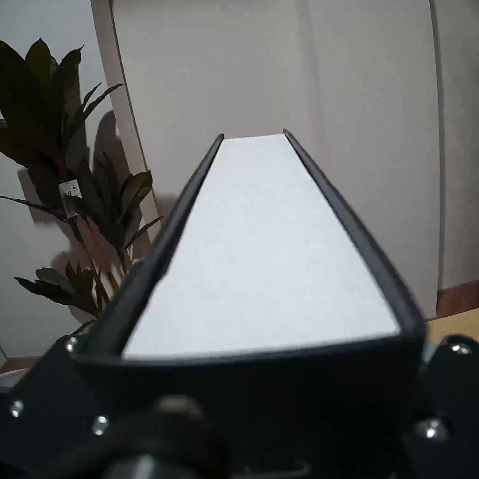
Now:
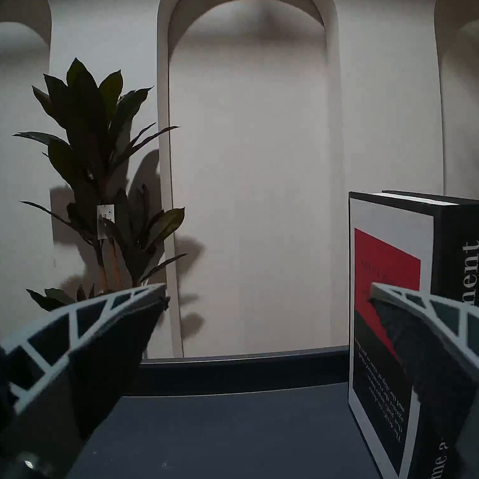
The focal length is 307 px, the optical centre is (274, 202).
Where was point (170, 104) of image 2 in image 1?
[120, 55]
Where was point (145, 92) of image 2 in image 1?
[77, 53]
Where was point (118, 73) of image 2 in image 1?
[40, 41]
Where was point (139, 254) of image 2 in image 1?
[114, 225]
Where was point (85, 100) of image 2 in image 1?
[15, 79]
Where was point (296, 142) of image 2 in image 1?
[267, 75]
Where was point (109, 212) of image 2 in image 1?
[74, 188]
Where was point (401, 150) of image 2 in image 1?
[386, 72]
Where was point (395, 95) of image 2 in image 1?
[375, 6]
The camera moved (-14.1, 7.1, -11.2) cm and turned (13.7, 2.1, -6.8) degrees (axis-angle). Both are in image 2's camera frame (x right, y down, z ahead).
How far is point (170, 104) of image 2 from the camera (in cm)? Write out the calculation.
Match in image 1: (120, 55)
Lens distortion: too large to triangulate
Depth by eye: about 145.6 cm
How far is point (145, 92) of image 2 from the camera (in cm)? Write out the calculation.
Match in image 1: (77, 53)
Lens distortion: too large to triangulate
Depth by eye: about 104.5 cm
